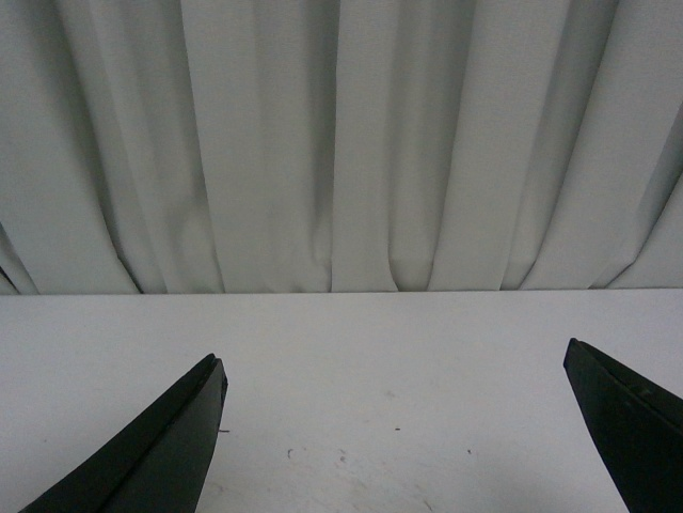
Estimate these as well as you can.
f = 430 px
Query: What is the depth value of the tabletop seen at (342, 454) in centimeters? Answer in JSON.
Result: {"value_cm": 37}
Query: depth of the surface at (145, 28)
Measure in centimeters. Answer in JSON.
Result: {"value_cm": 39}
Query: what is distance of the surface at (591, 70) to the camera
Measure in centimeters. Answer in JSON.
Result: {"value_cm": 43}
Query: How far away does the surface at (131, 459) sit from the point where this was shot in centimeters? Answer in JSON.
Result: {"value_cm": 7}
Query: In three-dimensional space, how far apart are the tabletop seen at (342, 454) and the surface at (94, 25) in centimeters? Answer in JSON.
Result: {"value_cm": 44}
